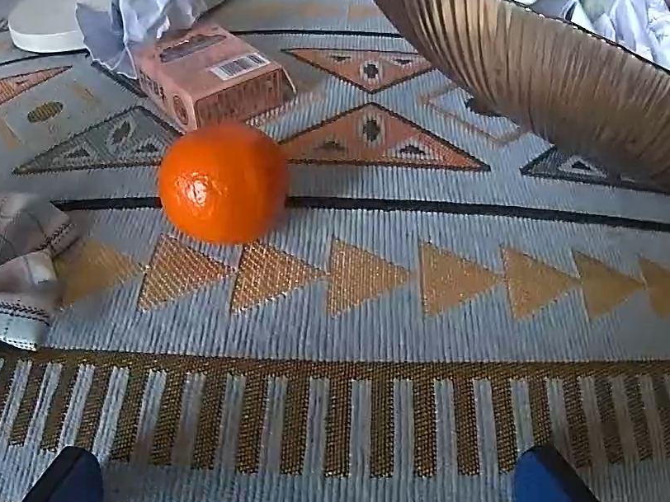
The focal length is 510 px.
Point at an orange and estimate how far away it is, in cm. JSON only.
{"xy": [223, 182], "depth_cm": 13.6}
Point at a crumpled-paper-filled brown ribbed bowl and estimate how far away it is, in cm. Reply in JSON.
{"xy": [585, 93], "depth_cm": 11.6}
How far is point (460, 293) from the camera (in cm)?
14.4
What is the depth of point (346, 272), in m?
0.15
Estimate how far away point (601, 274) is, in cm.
14.7
